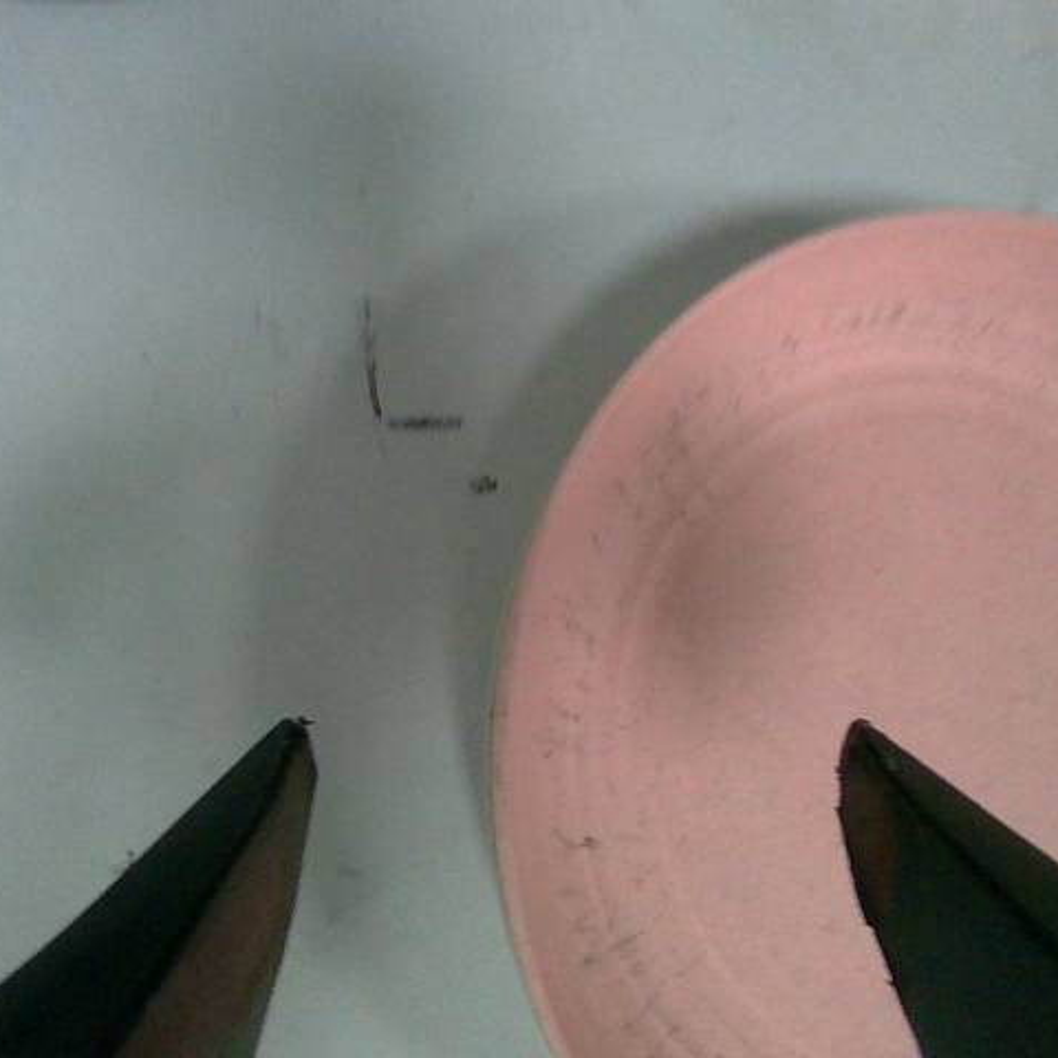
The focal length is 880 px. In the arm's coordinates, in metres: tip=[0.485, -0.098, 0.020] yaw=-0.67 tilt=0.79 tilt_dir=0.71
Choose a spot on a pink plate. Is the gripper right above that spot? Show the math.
Pink plate: pixel (878, 490)
Spot straight below the gripper: (435, 742)
Offset right in the image ≈ 0.097 m
Offset up in the image ≈ 0.058 m
Image right, in the arm's axes = (cos(yaw), sin(yaw)) = (cos(-0.67), sin(-0.67)) = (0.784, -0.621)
Image up, in the arm's axes = (-sin(yaw), cos(yaw)) = (0.621, 0.784)
Move = offset right * image right + offset up * image up = 0.097 * (0.784, -0.621) + 0.058 * (0.621, 0.784) = (0.112, -0.015) m
Target = tip + move = (0.485, -0.098) + (0.112, -0.015) = (0.597, -0.113) m
Distance to move = sqrt(0.112^2 + (-0.015)^2) = 0.113 m
Lined up (within 0.02 m)? 0.113 >= 0.02, so no
